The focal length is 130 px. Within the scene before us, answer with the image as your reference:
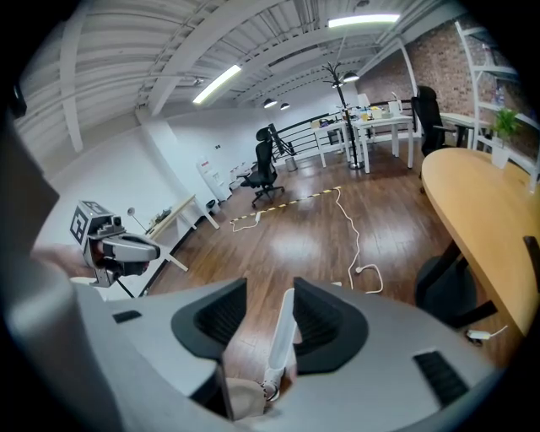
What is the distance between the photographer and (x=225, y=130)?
359.1 centimetres

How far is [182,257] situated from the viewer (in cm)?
194.3

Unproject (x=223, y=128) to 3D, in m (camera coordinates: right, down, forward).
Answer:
(-1.519, -2.770, 3.496)

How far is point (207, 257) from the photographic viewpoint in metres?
1.662

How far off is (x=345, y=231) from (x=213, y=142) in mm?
3885

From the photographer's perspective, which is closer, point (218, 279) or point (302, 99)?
point (218, 279)

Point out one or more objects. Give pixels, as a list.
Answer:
- dustpan [284,336]

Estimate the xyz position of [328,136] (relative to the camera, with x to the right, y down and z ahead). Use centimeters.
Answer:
(148.5, -200.2, 277.6)

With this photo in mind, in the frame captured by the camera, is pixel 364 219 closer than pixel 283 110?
Yes

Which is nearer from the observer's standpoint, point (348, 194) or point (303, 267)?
point (303, 267)

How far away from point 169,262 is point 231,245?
161.5 cm

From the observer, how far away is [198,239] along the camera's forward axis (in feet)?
7.205

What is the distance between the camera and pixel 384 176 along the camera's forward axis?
135.8 centimetres

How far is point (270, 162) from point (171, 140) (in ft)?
7.278

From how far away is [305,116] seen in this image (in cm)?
481.0

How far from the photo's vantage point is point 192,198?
1786mm

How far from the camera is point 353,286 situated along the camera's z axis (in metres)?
0.726

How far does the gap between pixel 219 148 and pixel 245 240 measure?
3.142 metres
